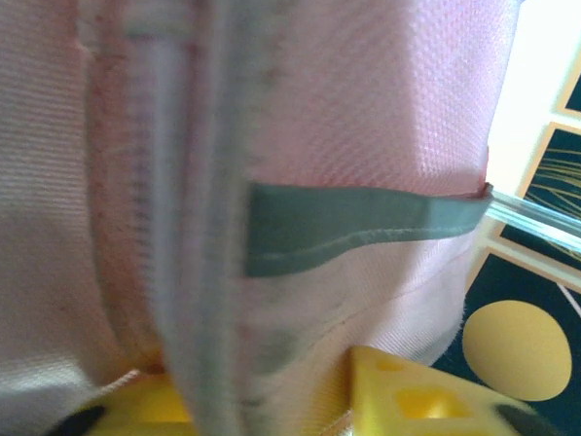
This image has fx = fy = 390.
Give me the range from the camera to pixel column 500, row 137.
70 cm.
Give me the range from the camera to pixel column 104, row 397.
7 cm.
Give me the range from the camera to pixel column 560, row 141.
63 cm.
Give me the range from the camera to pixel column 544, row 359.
68 cm.
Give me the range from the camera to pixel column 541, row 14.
50 cm.
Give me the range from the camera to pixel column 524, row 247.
78 cm.
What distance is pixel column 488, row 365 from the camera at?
70 cm.
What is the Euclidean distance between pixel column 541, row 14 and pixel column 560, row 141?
22 cm.
